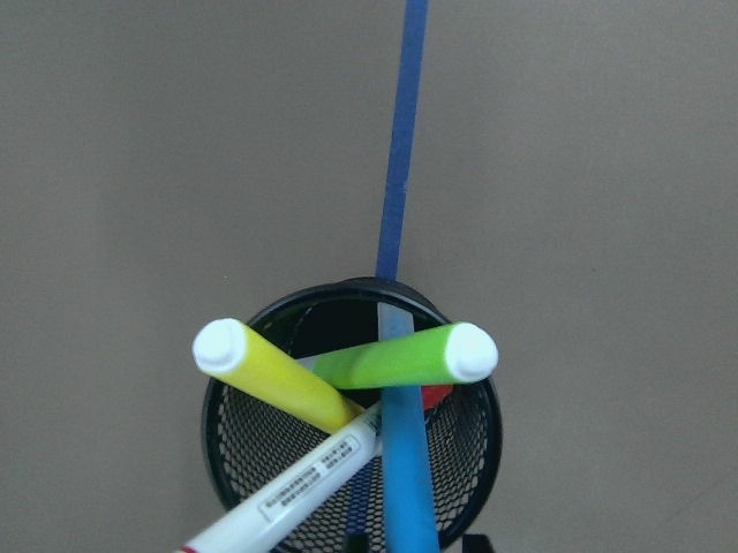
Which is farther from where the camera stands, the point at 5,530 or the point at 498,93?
the point at 5,530

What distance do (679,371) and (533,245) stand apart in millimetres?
89

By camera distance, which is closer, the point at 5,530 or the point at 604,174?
the point at 604,174

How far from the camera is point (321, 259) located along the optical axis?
251 millimetres

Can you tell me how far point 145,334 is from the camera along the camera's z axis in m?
0.258

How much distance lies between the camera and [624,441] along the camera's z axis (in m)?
0.248

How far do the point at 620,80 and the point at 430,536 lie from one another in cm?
21.0

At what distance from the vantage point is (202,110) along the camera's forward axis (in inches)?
9.85

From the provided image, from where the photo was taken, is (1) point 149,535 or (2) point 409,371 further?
(1) point 149,535

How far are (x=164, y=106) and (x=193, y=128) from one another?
0.017 m

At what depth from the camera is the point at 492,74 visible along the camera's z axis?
242 millimetres

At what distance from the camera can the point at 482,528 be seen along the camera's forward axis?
0.832 feet

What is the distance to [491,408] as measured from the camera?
152mm

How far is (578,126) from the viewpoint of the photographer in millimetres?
241

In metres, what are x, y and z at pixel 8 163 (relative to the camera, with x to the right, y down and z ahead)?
(-0.175, -0.054, 0.257)

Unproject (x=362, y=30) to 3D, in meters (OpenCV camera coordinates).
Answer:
(-0.003, -0.112, 0.244)

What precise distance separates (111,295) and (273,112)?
0.118 meters

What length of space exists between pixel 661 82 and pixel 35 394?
13.04 inches

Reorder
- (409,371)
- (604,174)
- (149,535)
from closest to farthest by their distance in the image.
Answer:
(409,371), (604,174), (149,535)

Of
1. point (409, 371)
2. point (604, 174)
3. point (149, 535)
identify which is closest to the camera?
point (409, 371)

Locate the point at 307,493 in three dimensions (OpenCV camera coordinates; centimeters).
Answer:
(-1.7, 6.1, 14.8)

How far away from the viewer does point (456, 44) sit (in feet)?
0.795

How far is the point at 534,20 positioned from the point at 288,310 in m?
0.178
